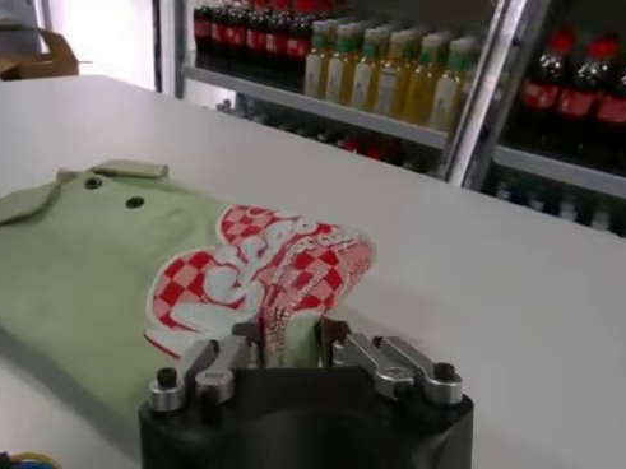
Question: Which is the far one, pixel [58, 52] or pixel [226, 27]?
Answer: Pixel [58, 52].

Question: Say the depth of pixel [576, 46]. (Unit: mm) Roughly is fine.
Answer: 914 mm.

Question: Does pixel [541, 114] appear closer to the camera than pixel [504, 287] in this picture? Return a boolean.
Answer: False

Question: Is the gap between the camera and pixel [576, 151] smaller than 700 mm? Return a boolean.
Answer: False

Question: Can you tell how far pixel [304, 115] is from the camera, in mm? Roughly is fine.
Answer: 1456 mm.

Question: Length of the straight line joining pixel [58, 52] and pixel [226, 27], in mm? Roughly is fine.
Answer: 1862 mm.

